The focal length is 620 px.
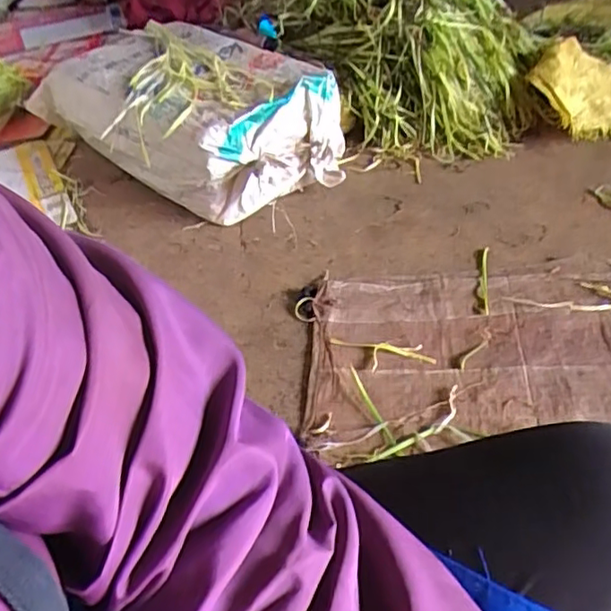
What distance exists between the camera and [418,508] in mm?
321

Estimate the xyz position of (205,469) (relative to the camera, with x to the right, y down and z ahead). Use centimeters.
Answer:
(-3.9, 6.4, 23.9)

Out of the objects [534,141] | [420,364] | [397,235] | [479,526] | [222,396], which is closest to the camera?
[222,396]

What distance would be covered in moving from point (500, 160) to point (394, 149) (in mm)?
230

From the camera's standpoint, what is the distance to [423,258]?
1.10 m

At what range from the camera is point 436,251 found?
3.685ft

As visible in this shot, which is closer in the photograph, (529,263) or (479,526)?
(479,526)

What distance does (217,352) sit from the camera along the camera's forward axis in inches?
10.79

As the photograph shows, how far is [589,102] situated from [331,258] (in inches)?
26.58

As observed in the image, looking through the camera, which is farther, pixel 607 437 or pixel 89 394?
pixel 607 437

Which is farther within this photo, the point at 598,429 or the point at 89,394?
the point at 598,429

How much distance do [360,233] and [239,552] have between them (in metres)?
0.96

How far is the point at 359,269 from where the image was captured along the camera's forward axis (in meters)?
1.10

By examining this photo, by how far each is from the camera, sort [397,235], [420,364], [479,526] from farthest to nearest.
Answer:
1. [397,235]
2. [420,364]
3. [479,526]

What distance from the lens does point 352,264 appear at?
1107 millimetres

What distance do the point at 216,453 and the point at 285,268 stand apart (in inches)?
34.74

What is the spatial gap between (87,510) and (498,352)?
0.79m

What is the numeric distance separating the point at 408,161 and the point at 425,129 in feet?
0.28

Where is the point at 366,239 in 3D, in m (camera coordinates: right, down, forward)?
(0.114, -0.122, 1.144)

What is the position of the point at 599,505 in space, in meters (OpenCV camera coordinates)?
(0.133, 0.090, 0.278)

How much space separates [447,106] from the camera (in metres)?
1.28

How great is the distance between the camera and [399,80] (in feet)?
4.58

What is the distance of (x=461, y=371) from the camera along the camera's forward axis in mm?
885
